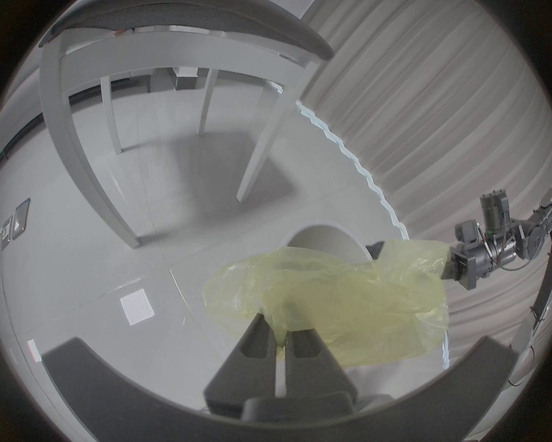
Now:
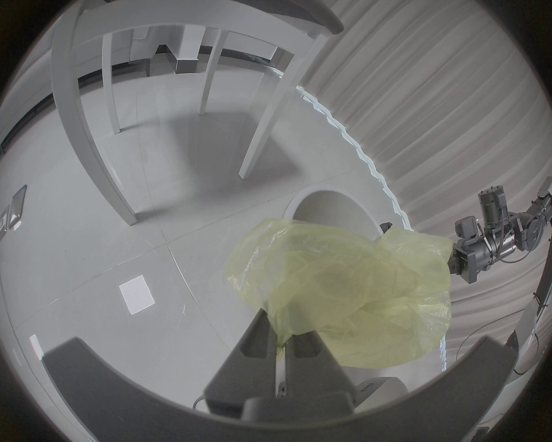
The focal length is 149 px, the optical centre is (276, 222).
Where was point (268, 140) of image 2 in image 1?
[266, 161]
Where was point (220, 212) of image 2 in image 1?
[218, 236]
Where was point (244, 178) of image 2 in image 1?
[241, 201]
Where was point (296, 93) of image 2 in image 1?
[294, 108]
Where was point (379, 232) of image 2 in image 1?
[367, 257]
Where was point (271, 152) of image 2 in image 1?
[268, 172]
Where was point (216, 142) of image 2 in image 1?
[214, 164]
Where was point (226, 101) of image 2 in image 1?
[225, 120]
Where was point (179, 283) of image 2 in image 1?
[180, 304]
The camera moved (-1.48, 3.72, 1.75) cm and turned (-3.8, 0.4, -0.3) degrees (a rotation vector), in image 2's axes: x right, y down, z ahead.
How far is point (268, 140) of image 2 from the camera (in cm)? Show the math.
Same point in image 1: (266, 161)
Lens distortion: too large to triangulate
Depth by eye ≈ 60.1 cm
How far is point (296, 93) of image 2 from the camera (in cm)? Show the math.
Same point in image 1: (294, 108)
Lens distortion: too large to triangulate
Depth by eye ≈ 118.7 cm
